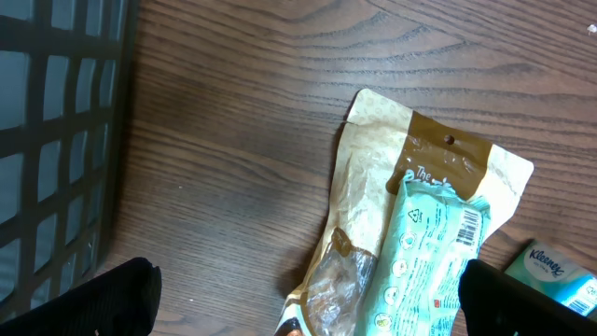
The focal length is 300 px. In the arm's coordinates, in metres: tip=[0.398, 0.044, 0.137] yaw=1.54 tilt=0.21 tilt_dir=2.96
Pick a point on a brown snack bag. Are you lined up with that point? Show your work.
Brown snack bag: at (396, 146)
Where the gripper would land: (293, 166)
Error right in the picture: about 0.072 m
Error up in the picture: about 0.019 m
Picture right, in the arm's axes = (cos(yaw), sin(yaw)) = (cos(1.54), sin(1.54)) = (0.031, 1.000)
Picture up, in the arm's axes = (-sin(yaw), cos(yaw)) = (-1.000, 0.031)
Move = error right * picture right + error up * picture up = 0.072 * (0.031, 1.000) + 0.019 * (-1.000, 0.031) = (-0.017, 0.073) m
Goal = tip + move = (0.398, 0.044) + (-0.017, 0.073) = (0.381, 0.117) m
Distance to move = sqrt((-0.017)^2 + 0.073^2) = 0.075 m
Lined up (within 0.02 m)? 0.075 >= 0.02, so no
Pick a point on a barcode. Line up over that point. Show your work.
Barcode: at (469, 228)
Where the gripper would land: (293, 166)
Error right in the picture: about 0.124 m
Error up in the picture: about -0.036 m
Picture right, in the arm's axes = (cos(yaw), sin(yaw)) = (cos(1.54), sin(1.54)) = (0.031, 1.000)
Picture up, in the arm's axes = (-sin(yaw), cos(yaw)) = (-1.000, 0.031)
Move = error right * picture right + error up * picture up = 0.124 * (0.031, 1.000) + (-0.036) * (-1.000, 0.031) = (0.040, 0.123) m
Goal = tip + move = (0.398, 0.044) + (0.040, 0.123) = (0.438, 0.167) m
Distance to move = sqrt(0.040^2 + 0.123^2) = 0.129 m
Lined up already (within 0.02 m)? 0.129 >= 0.02, so no
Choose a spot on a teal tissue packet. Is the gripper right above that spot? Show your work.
Teal tissue packet: at (438, 227)
Where the gripper would land: (293, 166)
Error right in the picture: about 0.098 m
Error up in the picture: about -0.032 m
Picture right, in the arm's axes = (cos(yaw), sin(yaw)) = (cos(1.54), sin(1.54)) = (0.031, 1.000)
Picture up, in the arm's axes = (-sin(yaw), cos(yaw)) = (-1.000, 0.031)
Move = error right * picture right + error up * picture up = 0.098 * (0.031, 1.000) + (-0.032) * (-1.000, 0.031) = (0.035, 0.097) m
Goal = tip + move = (0.398, 0.044) + (0.035, 0.097) = (0.433, 0.141) m
Distance to move = sqrt(0.035^2 + 0.097^2) = 0.103 m
Lined up (within 0.02 m)? 0.103 >= 0.02, so no
